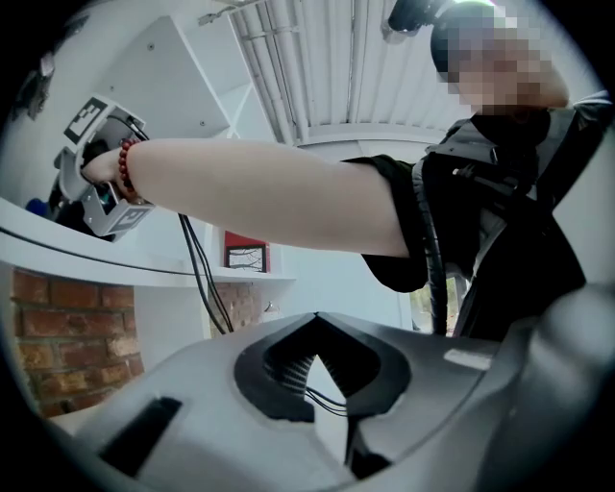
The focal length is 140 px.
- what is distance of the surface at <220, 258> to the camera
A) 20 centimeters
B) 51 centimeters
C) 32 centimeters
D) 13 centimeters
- B
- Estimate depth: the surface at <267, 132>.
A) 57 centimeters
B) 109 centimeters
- A
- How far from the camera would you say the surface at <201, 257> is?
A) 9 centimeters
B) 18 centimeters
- B
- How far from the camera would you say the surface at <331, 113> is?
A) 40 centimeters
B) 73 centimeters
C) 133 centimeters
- C
